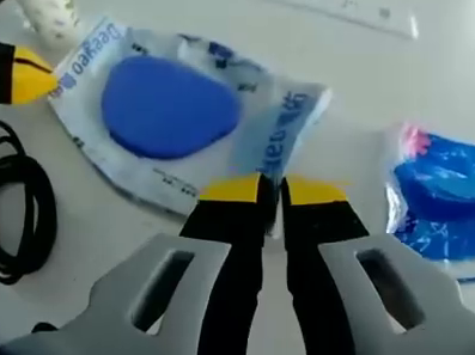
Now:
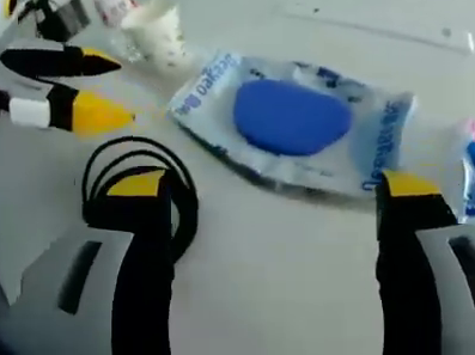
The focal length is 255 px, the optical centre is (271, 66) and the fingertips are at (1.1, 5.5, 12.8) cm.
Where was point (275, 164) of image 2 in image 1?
[132, 169]
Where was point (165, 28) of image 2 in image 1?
out of view
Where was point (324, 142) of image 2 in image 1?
[200, 144]
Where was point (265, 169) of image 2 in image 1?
[118, 175]
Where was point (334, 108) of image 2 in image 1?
[221, 98]
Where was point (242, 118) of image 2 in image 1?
[108, 105]
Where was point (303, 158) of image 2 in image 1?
[169, 163]
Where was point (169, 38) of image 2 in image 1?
[56, 5]
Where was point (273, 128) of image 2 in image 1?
[140, 120]
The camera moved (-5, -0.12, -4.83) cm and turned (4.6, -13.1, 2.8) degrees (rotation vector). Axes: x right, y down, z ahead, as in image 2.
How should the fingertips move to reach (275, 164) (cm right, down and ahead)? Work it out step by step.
In image 1: (132, 169)
Lens distortion: too large to triangulate
Estimated depth ≈ 17.9 cm
Right of the camera ≈ 0.3 cm
Down from the camera ≈ 7.3 cm
From the fingertips = (right, down, depth) − fingertips = (0.3, 7.3, 17.9) − (1.1, 5.5, 12.8) = (-0.8, 1.8, 5.1) cm
Between the fingers? no
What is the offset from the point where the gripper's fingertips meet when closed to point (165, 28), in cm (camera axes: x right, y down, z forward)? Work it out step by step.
In image 1: out of view, so can't triangulate
Estimated depth ≈ 25.9 cm
Right of the camera ≈ -11.6 cm
Down from the camera ≈ -4.2 cm
From the fingertips = (right, down, depth) − fingertips = (-11.6, -4.2, 25.9) − (1.1, 5.5, 12.8) = (-12.7, -9.7, 13.1) cm
Between the fingers? no
